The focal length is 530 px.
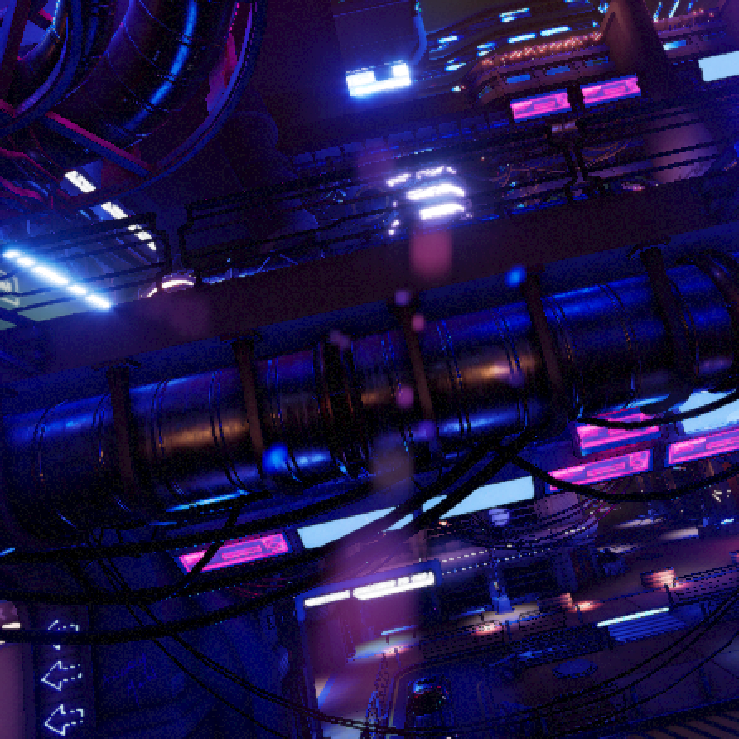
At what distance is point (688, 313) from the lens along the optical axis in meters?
6.01

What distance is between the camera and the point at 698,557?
128ft

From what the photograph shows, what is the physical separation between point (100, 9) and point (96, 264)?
2042 centimetres

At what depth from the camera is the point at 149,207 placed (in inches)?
1608

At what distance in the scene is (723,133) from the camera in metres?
45.4

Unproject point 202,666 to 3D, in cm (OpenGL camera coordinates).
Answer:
(-661, -1200, -2250)

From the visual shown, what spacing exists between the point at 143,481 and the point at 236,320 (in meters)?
2.20

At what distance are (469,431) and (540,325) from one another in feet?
5.09

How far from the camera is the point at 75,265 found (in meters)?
24.7

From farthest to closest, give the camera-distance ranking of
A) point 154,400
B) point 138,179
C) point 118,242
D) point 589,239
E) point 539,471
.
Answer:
point 118,242, point 138,179, point 539,471, point 154,400, point 589,239

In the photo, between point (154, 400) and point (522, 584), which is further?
point (522, 584)

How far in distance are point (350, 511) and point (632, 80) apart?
57510 millimetres

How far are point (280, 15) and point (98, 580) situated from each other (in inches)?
2650

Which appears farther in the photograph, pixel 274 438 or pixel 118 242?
pixel 118 242

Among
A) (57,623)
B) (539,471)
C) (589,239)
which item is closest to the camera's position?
(589,239)

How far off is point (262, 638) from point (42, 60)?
70.7 feet

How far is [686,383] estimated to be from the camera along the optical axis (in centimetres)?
590

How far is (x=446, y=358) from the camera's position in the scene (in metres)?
6.26

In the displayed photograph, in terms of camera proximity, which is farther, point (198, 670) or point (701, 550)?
point (701, 550)

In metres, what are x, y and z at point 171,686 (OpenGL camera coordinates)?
(-7.05, -11.45, -20.24)

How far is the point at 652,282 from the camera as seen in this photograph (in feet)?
19.9

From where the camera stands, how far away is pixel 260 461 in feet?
20.3

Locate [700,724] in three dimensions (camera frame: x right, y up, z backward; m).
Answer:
(11.69, -12.48, -18.10)
